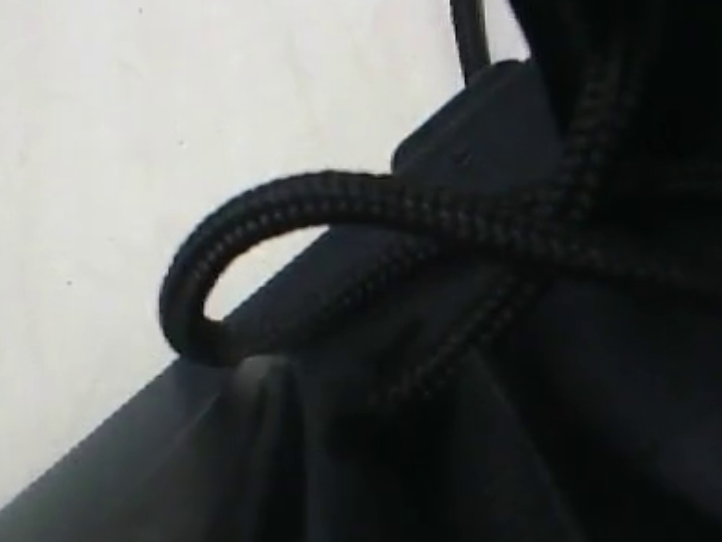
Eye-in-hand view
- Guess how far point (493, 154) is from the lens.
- 14.0 cm.
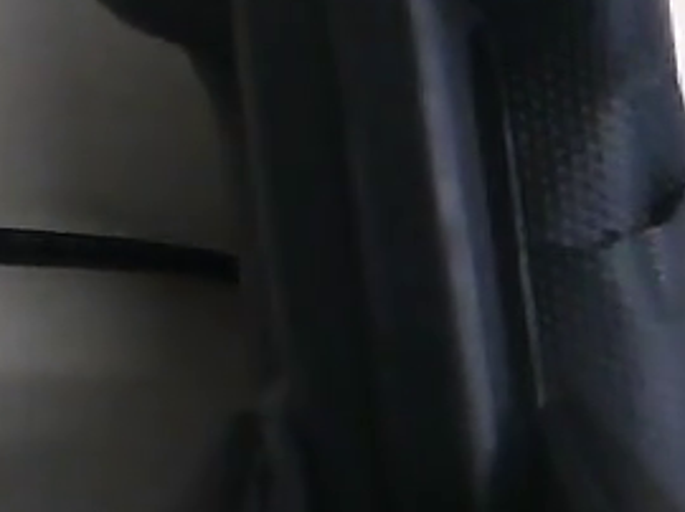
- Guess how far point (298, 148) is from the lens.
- 10.0 cm.
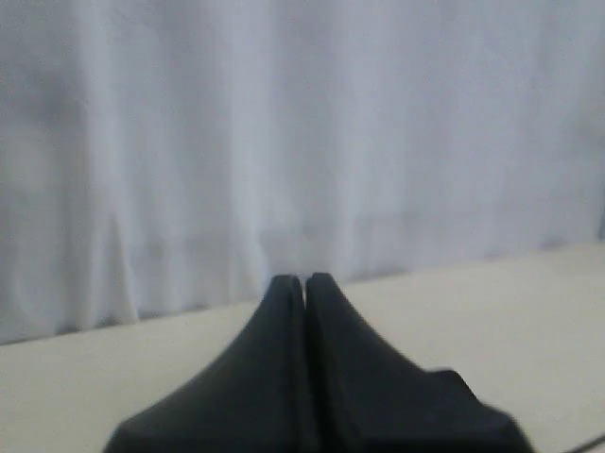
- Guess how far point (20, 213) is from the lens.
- 54.2 cm.
